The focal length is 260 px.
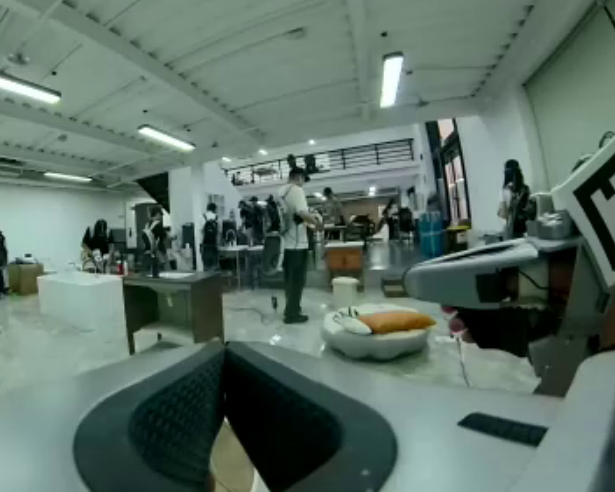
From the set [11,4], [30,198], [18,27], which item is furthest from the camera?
[30,198]

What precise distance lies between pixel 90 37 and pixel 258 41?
5.154ft

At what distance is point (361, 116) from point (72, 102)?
175.81 inches

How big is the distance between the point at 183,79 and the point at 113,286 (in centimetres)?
275.2

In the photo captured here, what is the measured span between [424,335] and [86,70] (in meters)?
4.059

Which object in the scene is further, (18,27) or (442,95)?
(442,95)

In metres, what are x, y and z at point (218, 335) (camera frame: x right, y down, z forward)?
(-0.770, 0.836, 2.280)

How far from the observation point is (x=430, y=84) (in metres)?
3.488

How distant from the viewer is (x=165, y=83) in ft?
7.015

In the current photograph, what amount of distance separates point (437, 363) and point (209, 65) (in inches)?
138.70

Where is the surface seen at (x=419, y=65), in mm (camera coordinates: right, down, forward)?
(1574, -2200, 3012)

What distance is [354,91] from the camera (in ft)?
11.784

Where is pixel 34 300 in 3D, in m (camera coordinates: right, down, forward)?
(-4.823, 1.220, 3.154)

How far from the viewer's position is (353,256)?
178.18 inches

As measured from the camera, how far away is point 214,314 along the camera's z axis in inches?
87.57

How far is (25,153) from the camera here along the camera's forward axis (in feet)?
9.029

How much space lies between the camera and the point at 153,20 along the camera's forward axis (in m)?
1.447

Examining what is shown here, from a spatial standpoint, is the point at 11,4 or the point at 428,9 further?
the point at 428,9

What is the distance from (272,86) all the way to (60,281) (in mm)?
3924

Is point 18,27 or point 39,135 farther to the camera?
point 39,135

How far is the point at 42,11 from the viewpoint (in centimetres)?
75.0

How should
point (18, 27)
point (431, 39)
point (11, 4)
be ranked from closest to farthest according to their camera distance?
point (11, 4) < point (18, 27) < point (431, 39)

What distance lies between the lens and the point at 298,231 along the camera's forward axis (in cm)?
293.6
